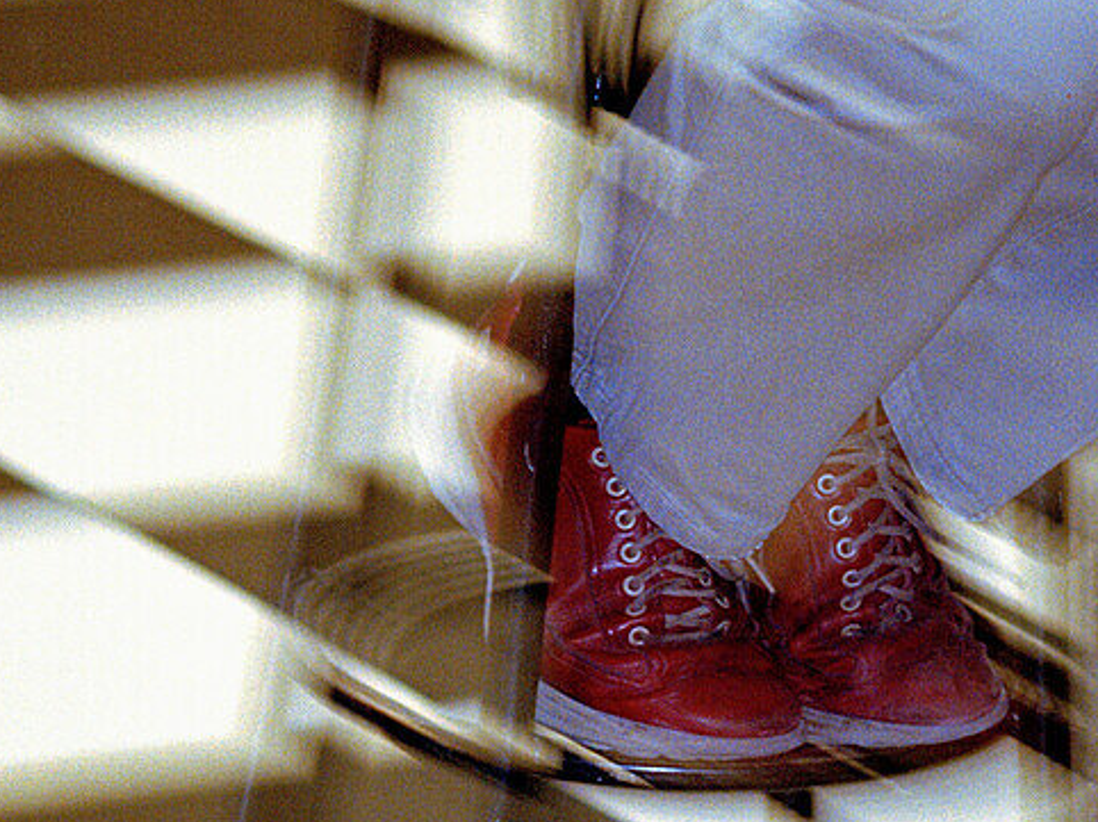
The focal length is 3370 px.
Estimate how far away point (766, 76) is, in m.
1.777
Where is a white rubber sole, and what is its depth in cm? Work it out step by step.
Position in the image: (654, 741)
Edges: (538, 718), (802, 745)
Size in the image = sqrt((802 - 538)**2 + (745 - 718)**2) = 265 px
True size ~ 16.2 cm
Distance = focal length * true size / size in the image = 3370 * 16.2 / 265 = 206.0 cm
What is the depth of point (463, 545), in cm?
221.5
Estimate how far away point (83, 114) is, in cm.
259.2
